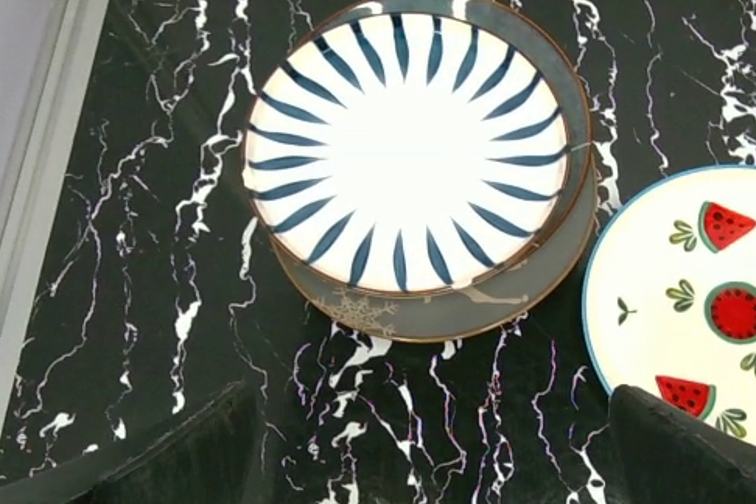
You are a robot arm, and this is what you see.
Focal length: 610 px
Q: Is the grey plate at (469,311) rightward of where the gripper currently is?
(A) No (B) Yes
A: B
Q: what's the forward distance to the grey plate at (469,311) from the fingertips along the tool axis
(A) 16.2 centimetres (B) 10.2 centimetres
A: A
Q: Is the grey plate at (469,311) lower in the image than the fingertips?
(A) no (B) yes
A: A
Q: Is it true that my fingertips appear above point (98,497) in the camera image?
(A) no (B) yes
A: B
